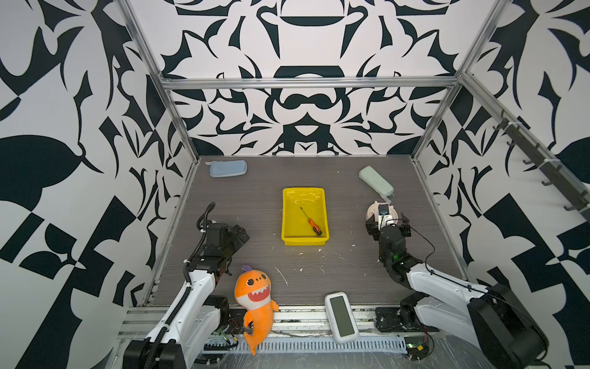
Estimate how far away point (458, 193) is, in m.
0.965
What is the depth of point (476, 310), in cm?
43.1
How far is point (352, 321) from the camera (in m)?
0.713
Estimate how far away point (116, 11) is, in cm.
74.8
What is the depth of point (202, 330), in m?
0.556
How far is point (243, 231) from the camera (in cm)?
80.6
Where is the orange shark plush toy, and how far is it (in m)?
(252, 288), 0.741 m
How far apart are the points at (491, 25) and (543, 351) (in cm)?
92.9
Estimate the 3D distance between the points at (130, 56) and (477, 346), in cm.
126.1
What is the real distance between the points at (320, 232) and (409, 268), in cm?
37.6
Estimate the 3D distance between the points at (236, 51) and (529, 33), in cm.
92.8
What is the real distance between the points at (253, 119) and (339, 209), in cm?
57.7
